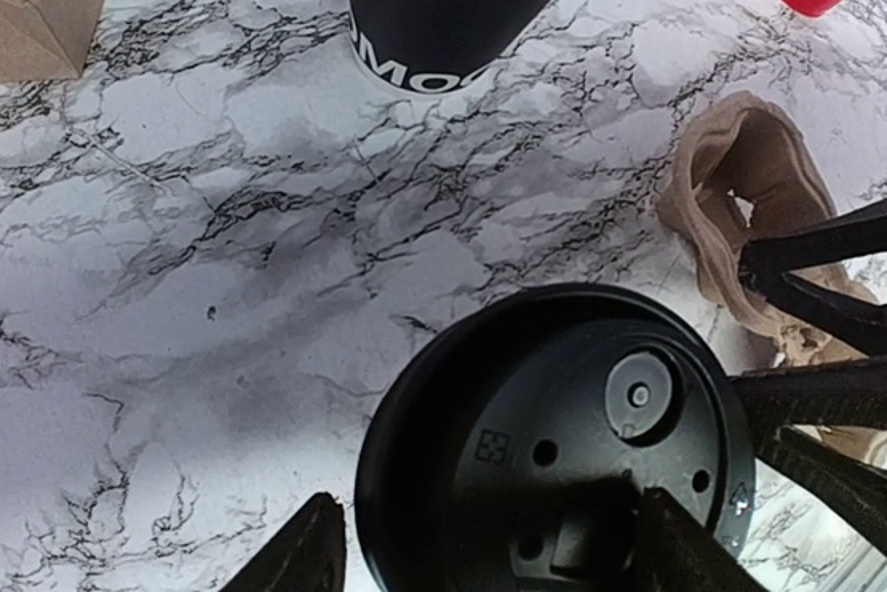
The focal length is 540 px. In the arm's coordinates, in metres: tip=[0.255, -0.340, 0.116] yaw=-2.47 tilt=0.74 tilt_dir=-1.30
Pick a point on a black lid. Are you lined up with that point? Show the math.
Black lid: pixel (555, 452)
Where the gripper would land if lowered straight down: (489, 518)
Offset right in the image: about 0.008 m
Offset up in the image: about 0.014 m
Image right, in the arm's axes = (cos(yaw), sin(yaw)) = (cos(-2.47), sin(-2.47)) = (-0.783, -0.622)
Image up, in the arm's axes = (-sin(yaw), cos(yaw)) = (0.622, -0.783)
Move = offset right * image right + offset up * image up = 0.008 * (-0.783, -0.622) + 0.014 * (0.622, -0.783) = (0.002, -0.016) m
Target = tip + move = (0.255, -0.340) + (0.002, -0.016) = (0.257, -0.356) m
Length of the move = sqrt(0.002^2 + (-0.016)^2) = 0.016 m
Lined up (within 0.02 m)? 0.016 < 0.02, so yes
